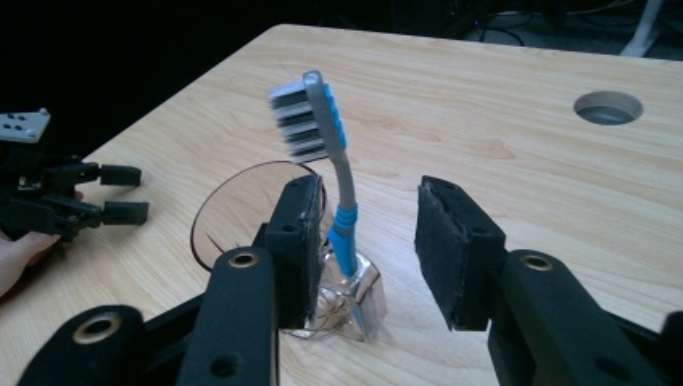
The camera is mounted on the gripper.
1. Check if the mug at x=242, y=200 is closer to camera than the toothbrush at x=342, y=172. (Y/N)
N
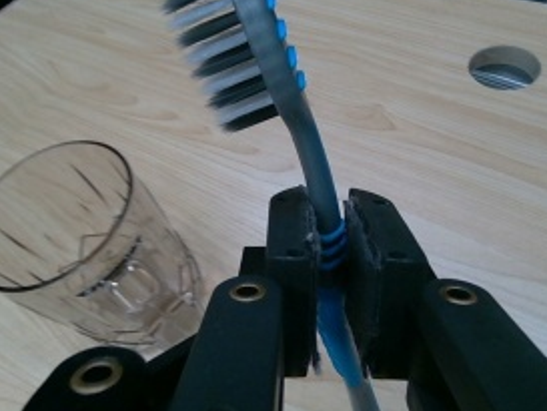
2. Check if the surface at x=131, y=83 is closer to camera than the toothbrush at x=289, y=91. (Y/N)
N
